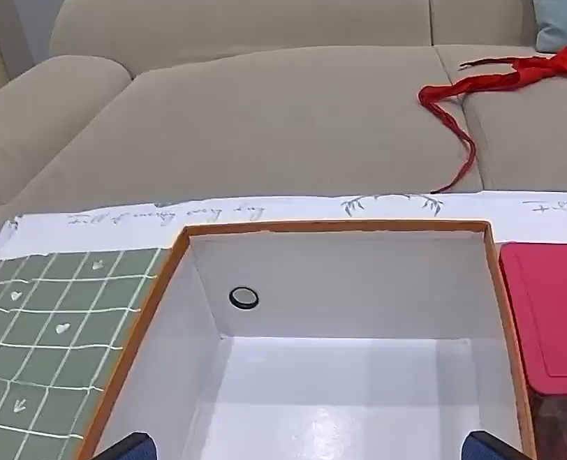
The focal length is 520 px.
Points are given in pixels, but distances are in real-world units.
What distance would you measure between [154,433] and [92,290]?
10.23 inches

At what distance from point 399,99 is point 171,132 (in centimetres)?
37.1

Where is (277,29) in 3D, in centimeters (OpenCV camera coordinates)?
(-1.7, -47.1, 116.1)

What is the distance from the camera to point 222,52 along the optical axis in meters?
1.200

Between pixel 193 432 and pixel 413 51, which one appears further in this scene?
pixel 413 51

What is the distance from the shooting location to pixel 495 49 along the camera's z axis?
0.999 metres

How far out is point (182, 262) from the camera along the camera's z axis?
362 millimetres

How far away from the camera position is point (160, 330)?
0.324m

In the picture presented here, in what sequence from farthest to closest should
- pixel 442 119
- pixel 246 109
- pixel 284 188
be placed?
pixel 246 109 > pixel 442 119 > pixel 284 188

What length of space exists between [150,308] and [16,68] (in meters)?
2.950

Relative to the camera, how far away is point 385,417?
34.5 centimetres

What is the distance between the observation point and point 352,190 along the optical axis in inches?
24.52

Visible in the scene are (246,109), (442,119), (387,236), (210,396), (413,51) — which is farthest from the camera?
(413,51)

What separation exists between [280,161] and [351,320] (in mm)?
347

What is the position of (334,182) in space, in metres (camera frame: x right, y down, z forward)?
(0.062, -0.059, 0.638)

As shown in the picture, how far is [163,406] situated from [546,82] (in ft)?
2.603

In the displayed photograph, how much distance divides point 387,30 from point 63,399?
103.3 cm

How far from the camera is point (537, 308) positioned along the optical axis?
0.255 metres

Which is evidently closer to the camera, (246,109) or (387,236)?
(387,236)

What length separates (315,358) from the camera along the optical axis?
398 mm

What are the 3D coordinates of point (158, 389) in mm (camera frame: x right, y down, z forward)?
(-80, 99, 311)

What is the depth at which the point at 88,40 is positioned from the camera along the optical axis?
1.255 meters

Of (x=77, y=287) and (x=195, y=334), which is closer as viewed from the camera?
(x=195, y=334)
